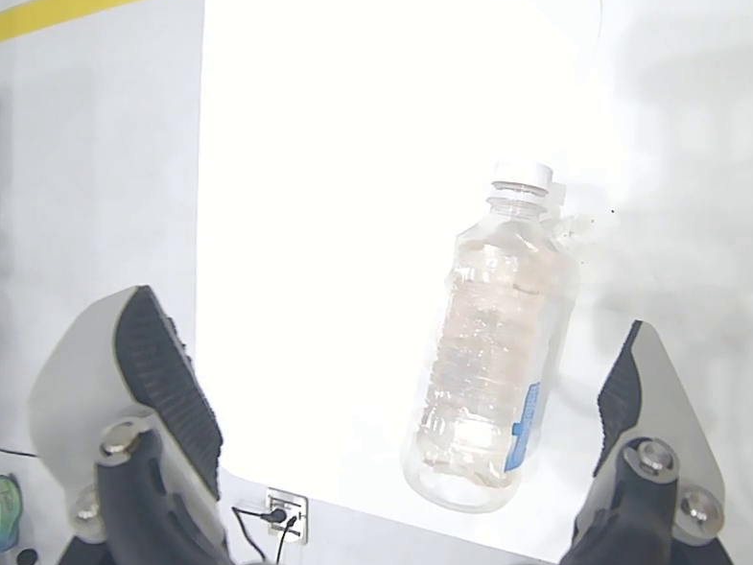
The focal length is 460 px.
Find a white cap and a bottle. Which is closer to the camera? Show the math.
White cap: pixel (534, 176), depth ≈ 25.2 cm
Bottle: pixel (475, 426), depth ≈ 28.4 cm
Depths: 25.2 < 28.4
Closer to the camera: white cap
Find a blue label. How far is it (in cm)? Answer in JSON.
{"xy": [522, 426], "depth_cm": 23.7}
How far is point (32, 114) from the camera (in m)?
1.319
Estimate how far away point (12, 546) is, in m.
1.478
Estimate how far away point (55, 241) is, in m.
1.312
